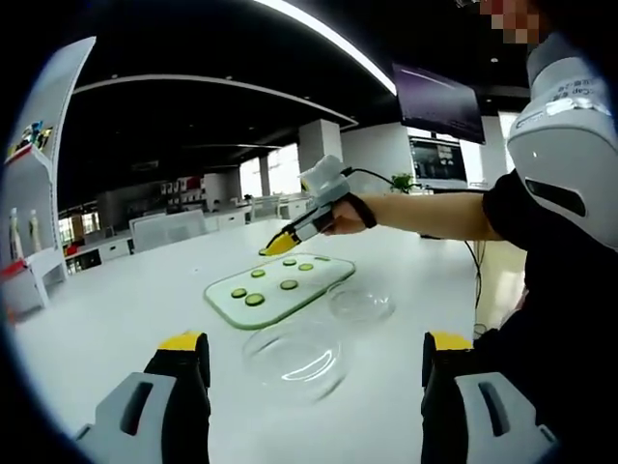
Between pixel x=445, y=216 and pixel x=372, y=358, the greater distance from the camera belongs to pixel x=445, y=216.
From the viewpoint, pixel x=200, y=314 is farther than pixel x=225, y=398 by approximately 146 millimetres.
The range from the camera to pixel x=324, y=298 is 326 millimetres.
For pixel x=449, y=306 versus pixel x=219, y=362, closer to the camera is pixel x=219, y=362.
Between pixel x=445, y=216 and pixel x=324, y=298, the distance is 256 millimetres.
From pixel x=449, y=306 to pixel x=200, y=314 it is 392 millimetres.
